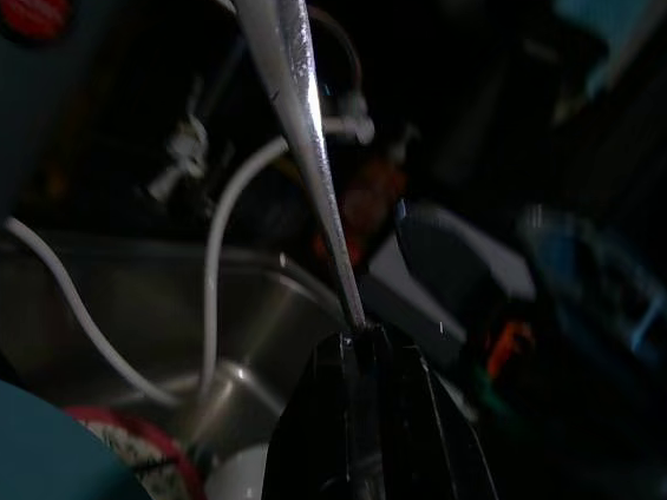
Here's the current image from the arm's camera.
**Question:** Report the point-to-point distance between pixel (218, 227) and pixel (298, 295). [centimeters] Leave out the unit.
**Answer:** 31.2

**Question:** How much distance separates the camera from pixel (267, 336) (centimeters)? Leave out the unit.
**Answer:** 71.2

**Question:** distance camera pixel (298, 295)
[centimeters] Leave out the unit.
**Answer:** 71.9

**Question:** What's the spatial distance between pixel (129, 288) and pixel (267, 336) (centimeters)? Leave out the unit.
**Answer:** 25.7

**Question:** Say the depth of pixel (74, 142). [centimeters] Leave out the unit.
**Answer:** 41.1

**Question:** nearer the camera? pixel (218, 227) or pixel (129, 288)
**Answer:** pixel (218, 227)

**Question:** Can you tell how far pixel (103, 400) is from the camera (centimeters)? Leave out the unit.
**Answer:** 51.9

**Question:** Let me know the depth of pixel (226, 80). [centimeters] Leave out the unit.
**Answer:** 52.0

